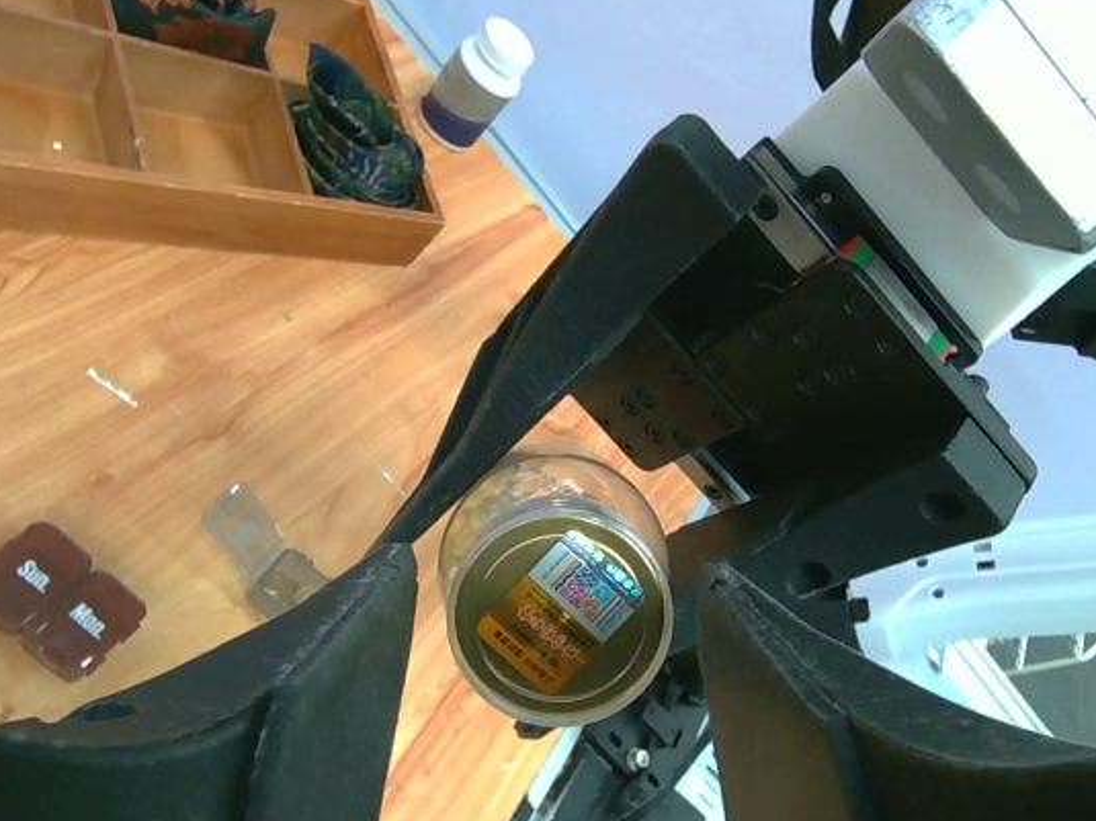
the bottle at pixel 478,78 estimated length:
9.5 cm
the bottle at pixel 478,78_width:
4.7 cm
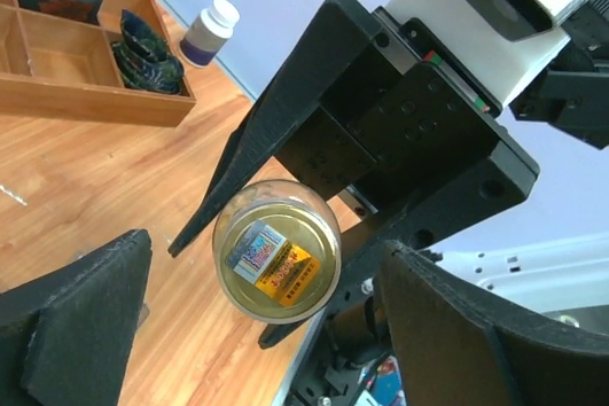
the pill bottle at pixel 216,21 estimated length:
9.3 cm
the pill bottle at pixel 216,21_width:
4.5 cm
